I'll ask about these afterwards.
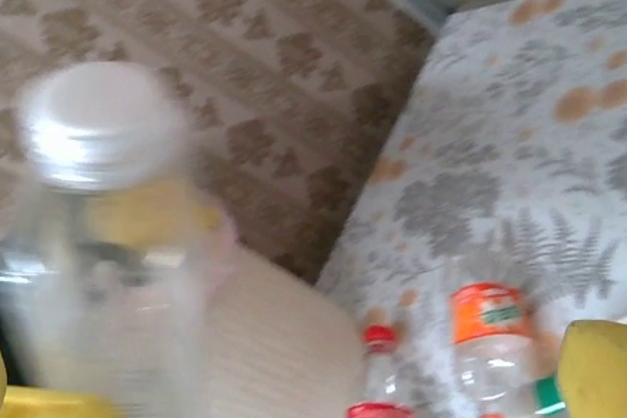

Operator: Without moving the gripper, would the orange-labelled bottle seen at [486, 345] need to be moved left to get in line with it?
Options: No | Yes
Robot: Yes
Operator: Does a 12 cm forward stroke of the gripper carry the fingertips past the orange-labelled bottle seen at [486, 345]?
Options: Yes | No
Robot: No
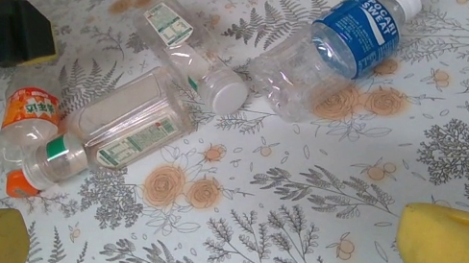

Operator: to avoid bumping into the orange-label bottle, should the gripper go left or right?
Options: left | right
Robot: right
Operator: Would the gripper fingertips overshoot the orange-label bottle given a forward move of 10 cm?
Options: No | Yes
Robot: No
